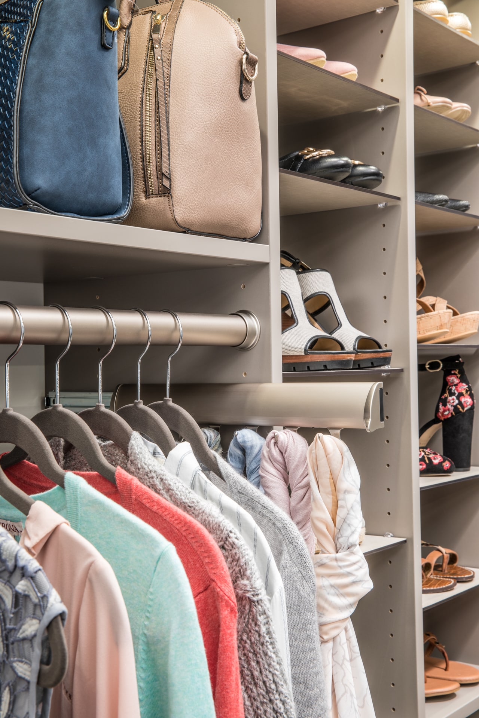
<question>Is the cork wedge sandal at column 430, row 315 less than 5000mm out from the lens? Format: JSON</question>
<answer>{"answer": true}</answer>
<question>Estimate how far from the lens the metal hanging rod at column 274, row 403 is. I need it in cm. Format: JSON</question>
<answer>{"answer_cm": 134}</answer>
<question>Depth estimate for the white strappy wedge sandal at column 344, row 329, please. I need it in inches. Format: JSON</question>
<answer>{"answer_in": 69}</answer>
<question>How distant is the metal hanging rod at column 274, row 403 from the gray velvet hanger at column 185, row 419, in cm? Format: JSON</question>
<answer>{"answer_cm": 14}</answer>
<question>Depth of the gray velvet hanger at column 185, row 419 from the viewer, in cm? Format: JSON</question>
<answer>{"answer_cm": 124}</answer>
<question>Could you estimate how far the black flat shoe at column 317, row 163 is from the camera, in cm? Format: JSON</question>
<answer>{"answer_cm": 165}</answer>
